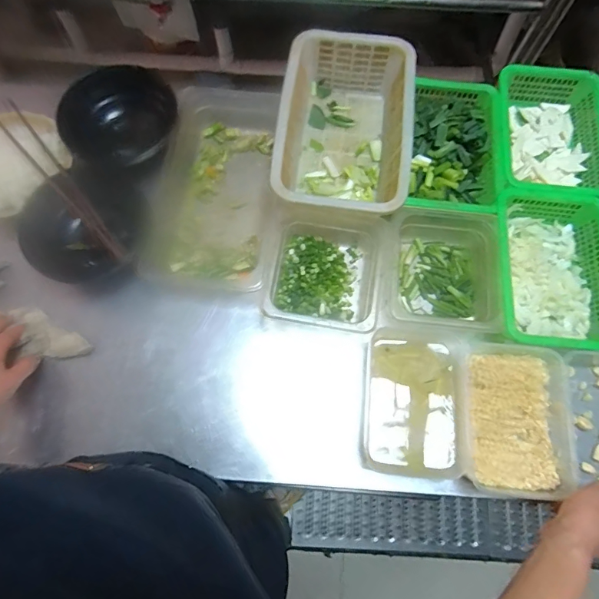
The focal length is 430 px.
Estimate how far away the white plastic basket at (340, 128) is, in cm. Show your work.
Endpoints: (344, 33), (344, 210)
True size ≈ 26.3 cm
Size in pixels = 210 − 33 = 177 px
Depth = focal length × true size ÷ size in pixels = 430 × 26.3 ÷ 177 = 63.9 cm
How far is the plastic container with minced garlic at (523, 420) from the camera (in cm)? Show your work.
Endpoints: (514, 347), (514, 493)
True size ≈ 18.5 cm
Size in pixels = 493 − 347 = 146 px
Depth = focal length × true size ÷ size in pixels = 430 × 18.5 ÷ 146 = 54.5 cm
